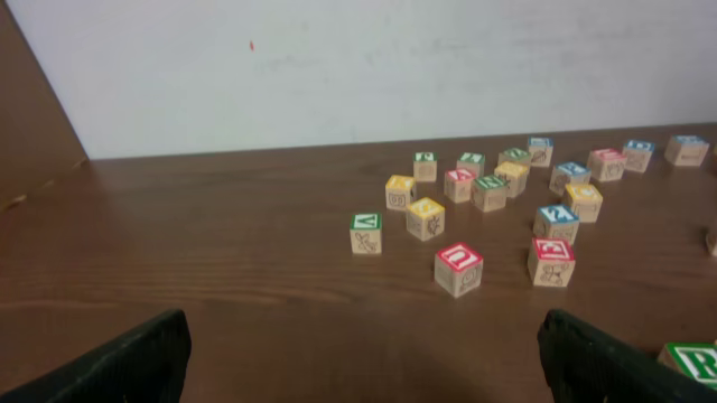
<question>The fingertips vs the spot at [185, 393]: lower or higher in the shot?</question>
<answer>higher</answer>
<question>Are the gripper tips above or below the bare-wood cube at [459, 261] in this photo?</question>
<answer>below</answer>
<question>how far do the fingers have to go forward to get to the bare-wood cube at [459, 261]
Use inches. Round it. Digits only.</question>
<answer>7</answer>
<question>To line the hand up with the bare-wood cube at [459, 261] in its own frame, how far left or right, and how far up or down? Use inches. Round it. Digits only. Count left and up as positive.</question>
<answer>-3, -4</answer>
